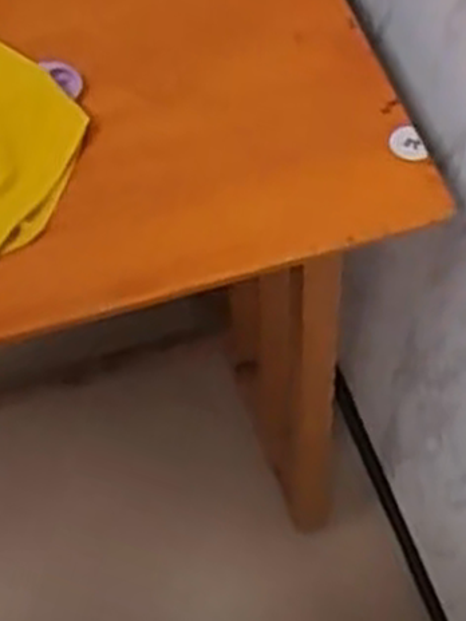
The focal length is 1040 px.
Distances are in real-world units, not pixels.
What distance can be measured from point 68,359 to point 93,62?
19.61 inches

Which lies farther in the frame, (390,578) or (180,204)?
(390,578)

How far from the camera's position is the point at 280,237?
0.910 meters

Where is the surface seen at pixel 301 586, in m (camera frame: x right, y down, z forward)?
(0.101, 0.400, 1.479)

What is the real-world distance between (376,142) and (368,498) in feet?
2.324

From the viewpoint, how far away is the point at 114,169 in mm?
956

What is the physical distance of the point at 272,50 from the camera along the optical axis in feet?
3.372

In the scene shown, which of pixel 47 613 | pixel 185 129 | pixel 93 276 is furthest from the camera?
pixel 47 613

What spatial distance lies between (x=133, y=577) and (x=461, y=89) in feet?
2.767

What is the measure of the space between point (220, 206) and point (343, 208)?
4.19 inches

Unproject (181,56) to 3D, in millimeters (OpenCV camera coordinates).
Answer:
(-49, -237, 1028)

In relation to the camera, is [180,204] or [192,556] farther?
[192,556]

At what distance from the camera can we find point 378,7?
115.0 centimetres

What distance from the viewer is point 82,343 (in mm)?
1400

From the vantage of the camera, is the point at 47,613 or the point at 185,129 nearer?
the point at 185,129

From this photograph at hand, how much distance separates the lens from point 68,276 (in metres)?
0.890

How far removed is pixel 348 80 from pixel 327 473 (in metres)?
0.699

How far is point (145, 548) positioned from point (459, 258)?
689 mm

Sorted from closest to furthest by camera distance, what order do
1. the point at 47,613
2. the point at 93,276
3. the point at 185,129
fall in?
1. the point at 93,276
2. the point at 185,129
3. the point at 47,613

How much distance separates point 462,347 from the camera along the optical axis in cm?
111.9

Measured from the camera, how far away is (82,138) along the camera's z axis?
962 millimetres

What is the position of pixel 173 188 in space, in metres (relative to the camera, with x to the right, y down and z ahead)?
(-0.053, -0.106, 0.939)

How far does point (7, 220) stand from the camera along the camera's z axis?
90.3 centimetres
